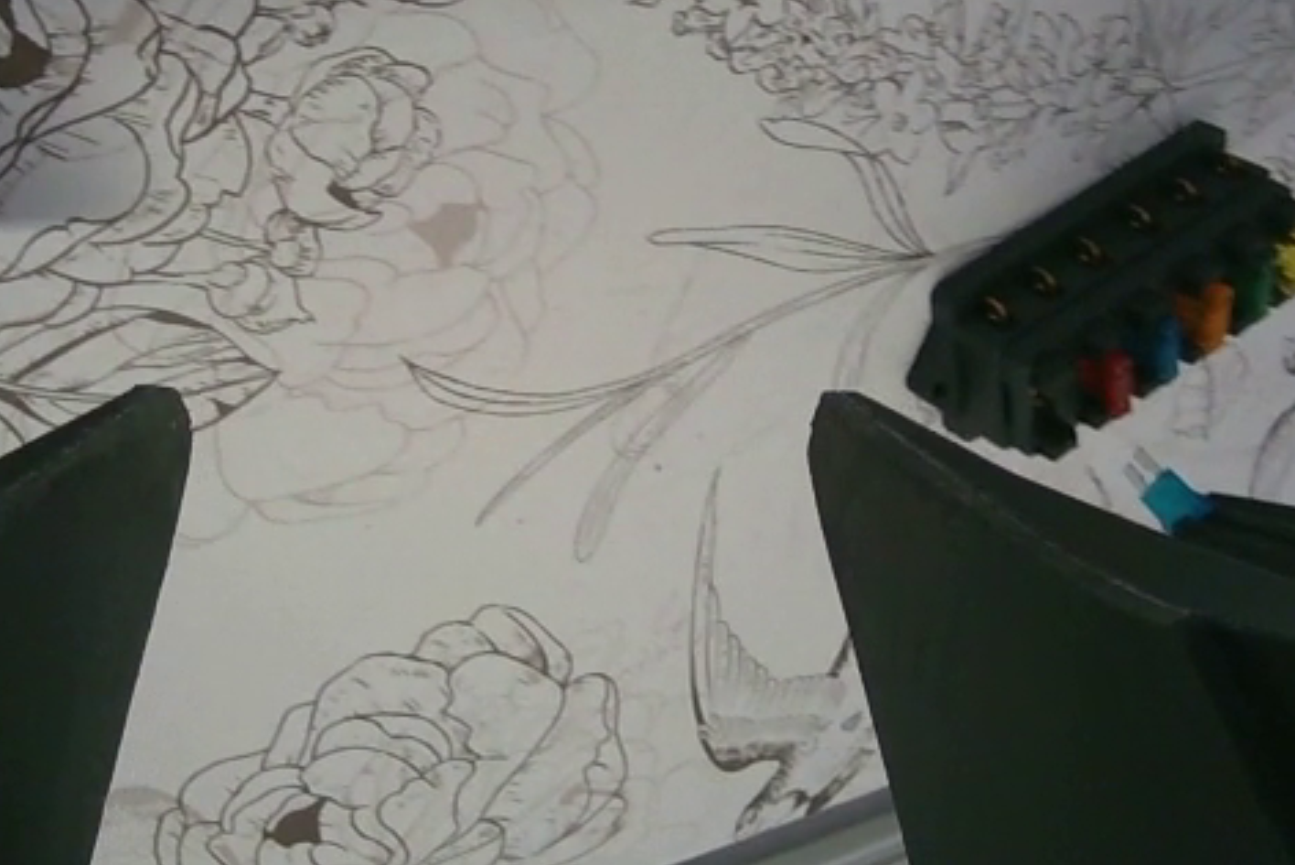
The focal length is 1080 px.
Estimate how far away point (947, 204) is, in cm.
25.5
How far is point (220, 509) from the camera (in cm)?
20.5
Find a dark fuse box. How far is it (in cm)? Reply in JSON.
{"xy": [1175, 251], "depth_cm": 26.2}
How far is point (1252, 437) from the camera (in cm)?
38.2
